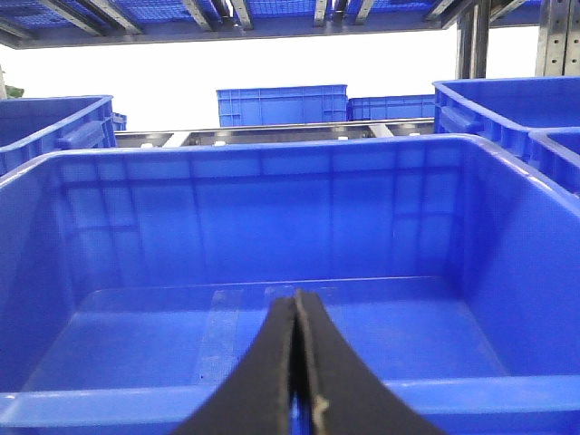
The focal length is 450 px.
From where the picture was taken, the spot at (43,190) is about 41.9 centimeters away.
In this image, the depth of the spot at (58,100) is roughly 74.5 centimeters.
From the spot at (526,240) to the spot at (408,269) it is 17.0 centimeters.
